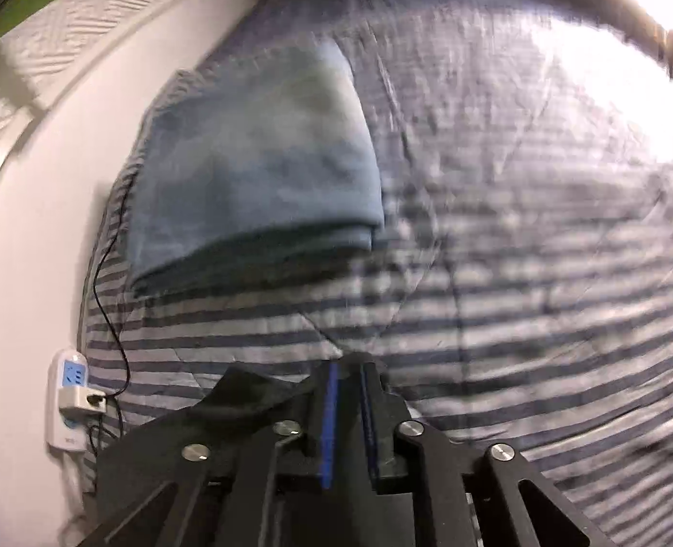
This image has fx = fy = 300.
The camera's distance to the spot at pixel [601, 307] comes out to 15.6 cm.
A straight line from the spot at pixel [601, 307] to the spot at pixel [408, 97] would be 27.8 cm long.
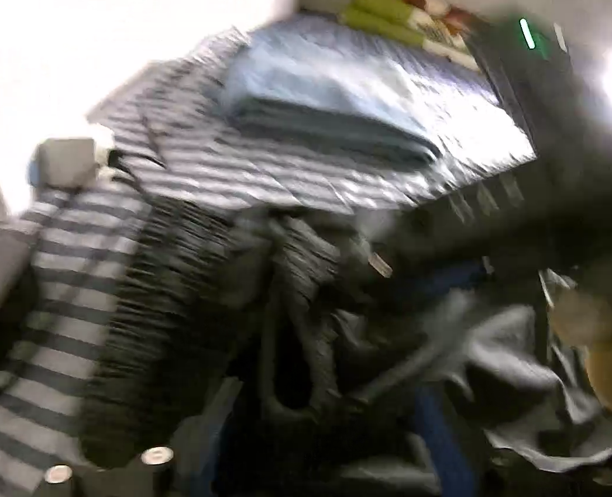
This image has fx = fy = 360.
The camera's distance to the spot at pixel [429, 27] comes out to 125.9 cm.
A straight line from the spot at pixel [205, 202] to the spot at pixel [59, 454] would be 20.6 cm long.
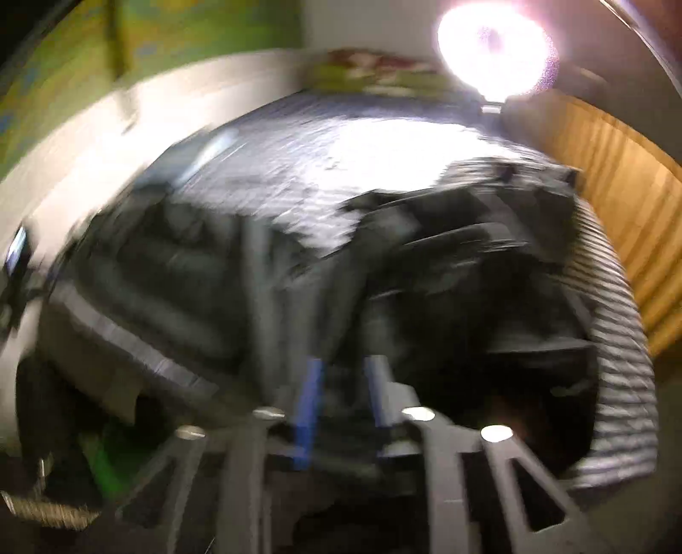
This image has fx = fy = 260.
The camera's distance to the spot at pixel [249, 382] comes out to 21.8 cm.
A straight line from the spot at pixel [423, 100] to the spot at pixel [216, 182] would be 114.9 cm long.
